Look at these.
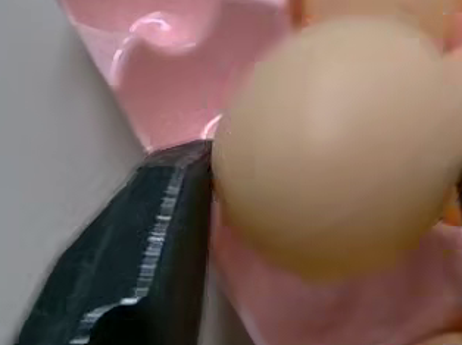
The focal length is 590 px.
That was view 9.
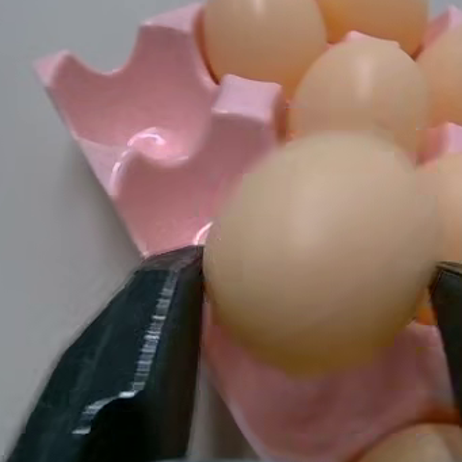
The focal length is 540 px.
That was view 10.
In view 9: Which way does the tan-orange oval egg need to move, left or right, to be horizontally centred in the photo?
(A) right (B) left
B
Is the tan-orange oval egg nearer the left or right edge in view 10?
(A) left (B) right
B
